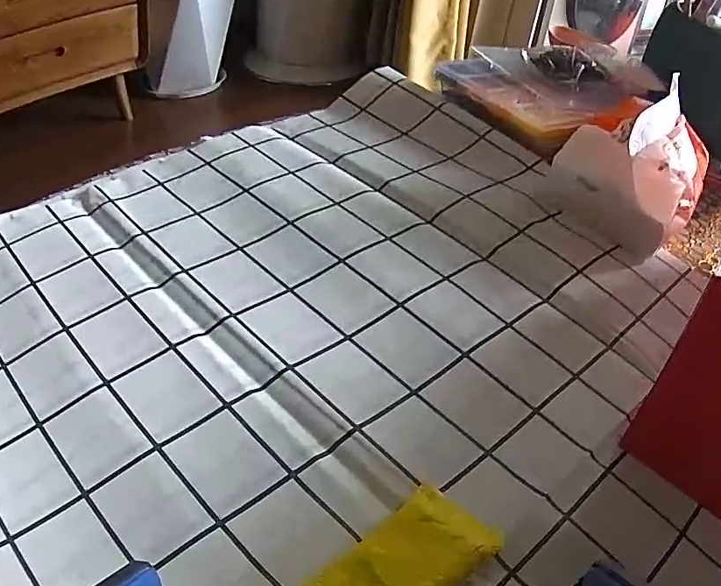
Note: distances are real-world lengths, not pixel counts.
dist pixel (308, 101) to pixel (148, 18): 469 millimetres
straight-line distance pixel (650, 150) to pixel (64, 83): 1292 millimetres
depth reading for pixel (64, 83): 1298 millimetres
pixel (308, 101) range from camera: 1645 millimetres
camera-to-pixel (506, 158) distance: 471 millimetres
